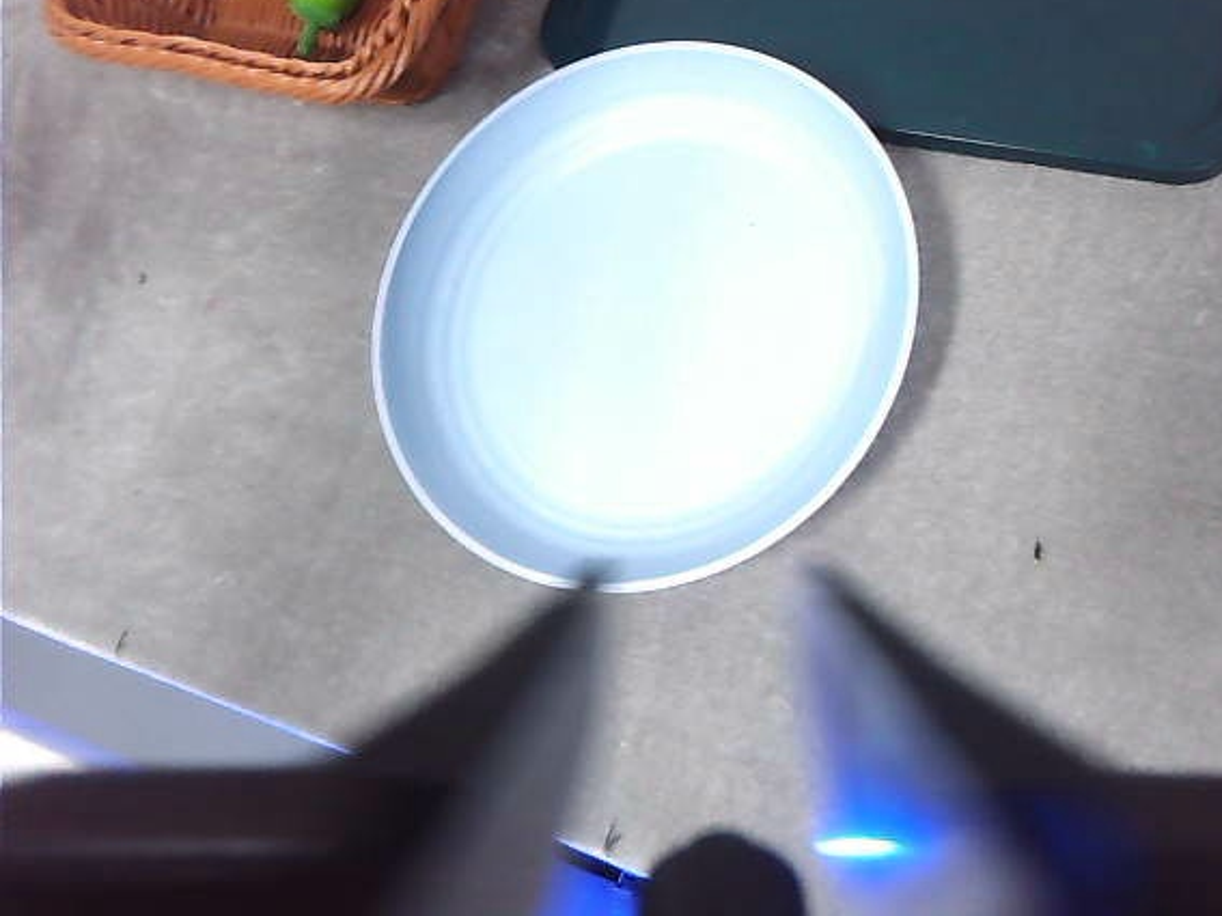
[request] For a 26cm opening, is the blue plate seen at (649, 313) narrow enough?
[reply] yes
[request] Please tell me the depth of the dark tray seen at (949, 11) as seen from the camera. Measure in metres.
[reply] approximately 0.352m
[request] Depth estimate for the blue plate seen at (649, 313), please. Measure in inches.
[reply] approximately 14.2in
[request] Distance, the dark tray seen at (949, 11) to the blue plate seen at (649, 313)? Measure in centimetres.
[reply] approximately 15.4cm
